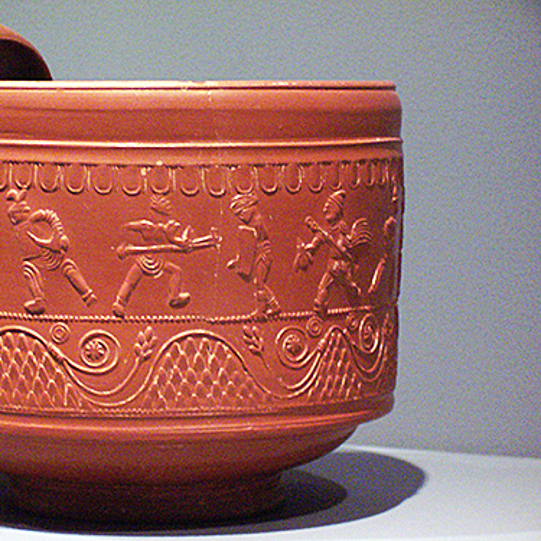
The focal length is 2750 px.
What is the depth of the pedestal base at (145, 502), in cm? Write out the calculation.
Edges: (15, 502), (284, 498)
True size ≈ 11.0 cm
Size in the image = √((284 − 15)² + (502 − 498)²) = 269 px
Depth = focal length × true size / size in the image = 2750 × 11.0 / 269 = 112.5 cm
